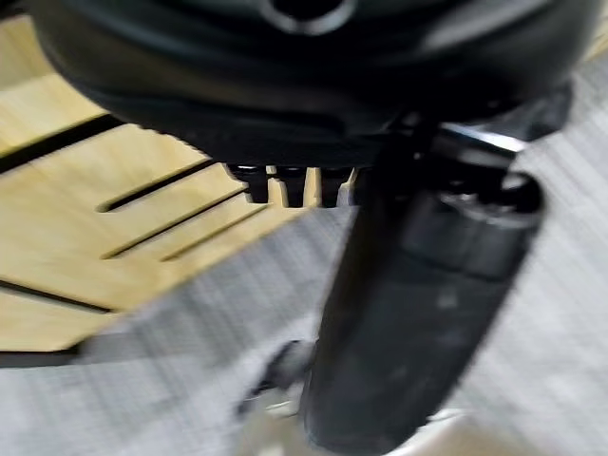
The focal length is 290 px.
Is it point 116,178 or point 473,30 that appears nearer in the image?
point 473,30

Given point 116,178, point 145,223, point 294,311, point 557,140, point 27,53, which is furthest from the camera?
point 557,140

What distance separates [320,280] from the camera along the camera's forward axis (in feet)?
2.196

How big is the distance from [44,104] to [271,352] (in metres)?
0.548

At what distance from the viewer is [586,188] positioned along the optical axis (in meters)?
0.842

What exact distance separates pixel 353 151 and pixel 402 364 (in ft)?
0.164

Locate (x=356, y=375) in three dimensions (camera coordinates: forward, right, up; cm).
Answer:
(7.1, 1.0, -3.4)

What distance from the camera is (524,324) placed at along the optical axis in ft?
2.231

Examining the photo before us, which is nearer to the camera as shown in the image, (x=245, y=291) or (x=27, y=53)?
(x=27, y=53)

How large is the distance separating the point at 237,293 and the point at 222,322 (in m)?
0.068

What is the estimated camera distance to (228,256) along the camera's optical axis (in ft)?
2.181

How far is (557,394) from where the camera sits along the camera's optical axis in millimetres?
631

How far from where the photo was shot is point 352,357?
0.067 meters

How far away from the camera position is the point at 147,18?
42mm

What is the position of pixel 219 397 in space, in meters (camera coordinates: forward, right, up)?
(0.576, -0.195, -0.315)

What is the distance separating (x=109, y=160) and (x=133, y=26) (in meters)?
0.238

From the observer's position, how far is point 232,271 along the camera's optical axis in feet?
2.157

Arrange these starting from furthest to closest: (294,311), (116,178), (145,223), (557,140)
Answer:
1. (557,140)
2. (294,311)
3. (145,223)
4. (116,178)

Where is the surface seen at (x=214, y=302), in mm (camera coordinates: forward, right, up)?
(634, -228, -139)

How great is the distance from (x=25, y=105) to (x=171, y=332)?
540 millimetres

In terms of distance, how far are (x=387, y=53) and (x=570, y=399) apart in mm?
889

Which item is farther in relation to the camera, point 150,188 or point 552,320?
point 552,320

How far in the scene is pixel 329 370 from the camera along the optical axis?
2.89 inches
